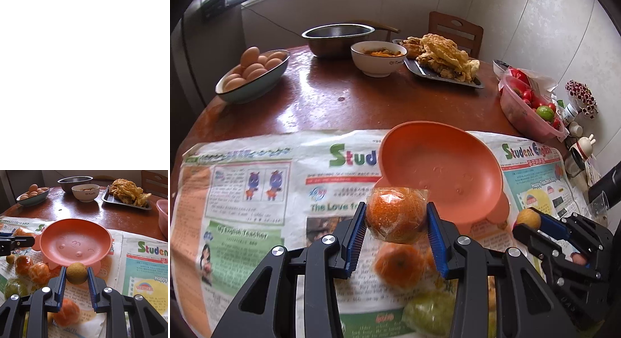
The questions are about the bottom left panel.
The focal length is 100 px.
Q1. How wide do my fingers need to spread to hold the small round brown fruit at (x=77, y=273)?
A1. about 0.023 m

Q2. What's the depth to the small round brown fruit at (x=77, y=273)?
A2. about 0.107 m

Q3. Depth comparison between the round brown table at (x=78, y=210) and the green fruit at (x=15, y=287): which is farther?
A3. the round brown table

